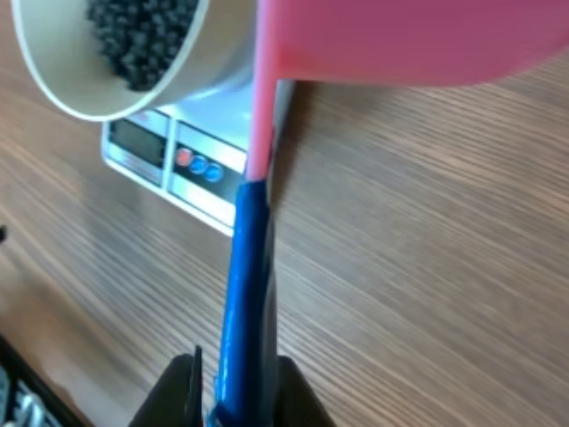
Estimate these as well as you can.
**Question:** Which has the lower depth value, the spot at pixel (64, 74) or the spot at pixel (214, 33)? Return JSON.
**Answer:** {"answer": "spot at pixel (214, 33)"}

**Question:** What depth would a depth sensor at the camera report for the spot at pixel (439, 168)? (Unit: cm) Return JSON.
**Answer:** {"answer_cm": 30.3}

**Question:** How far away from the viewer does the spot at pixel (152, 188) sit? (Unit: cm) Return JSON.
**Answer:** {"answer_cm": 40.5}

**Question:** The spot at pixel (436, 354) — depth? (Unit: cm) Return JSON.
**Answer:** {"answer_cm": 31.9}

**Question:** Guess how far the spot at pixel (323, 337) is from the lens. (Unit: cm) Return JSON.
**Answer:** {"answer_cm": 35.9}

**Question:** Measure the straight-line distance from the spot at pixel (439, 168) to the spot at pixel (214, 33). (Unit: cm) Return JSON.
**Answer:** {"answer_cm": 13.9}

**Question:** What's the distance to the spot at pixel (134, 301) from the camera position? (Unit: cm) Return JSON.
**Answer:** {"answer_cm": 45.9}

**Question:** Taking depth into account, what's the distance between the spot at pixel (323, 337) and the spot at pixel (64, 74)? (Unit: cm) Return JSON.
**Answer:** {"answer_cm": 23.2}

